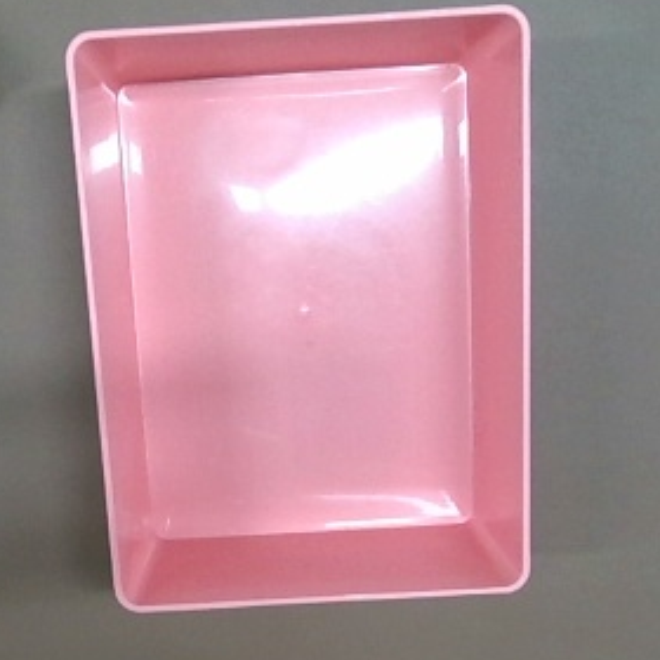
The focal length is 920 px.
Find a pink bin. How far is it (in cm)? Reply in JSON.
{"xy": [498, 302], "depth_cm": 54.3}
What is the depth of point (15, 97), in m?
0.57
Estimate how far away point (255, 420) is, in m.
0.61
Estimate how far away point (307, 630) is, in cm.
64.3
